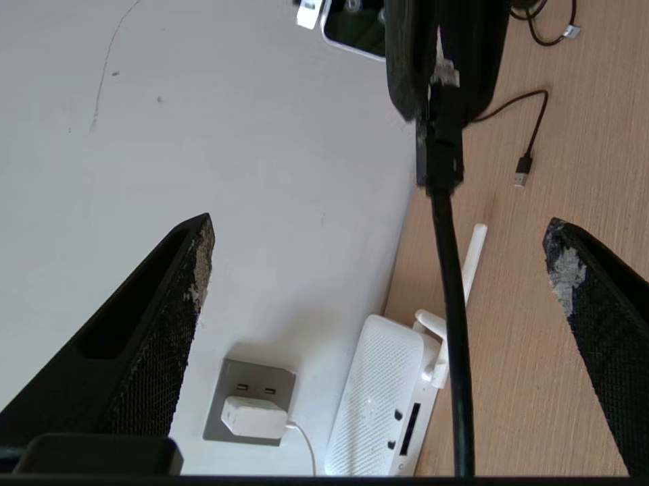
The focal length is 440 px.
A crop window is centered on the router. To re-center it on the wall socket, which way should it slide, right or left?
left
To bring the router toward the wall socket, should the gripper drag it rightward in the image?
no
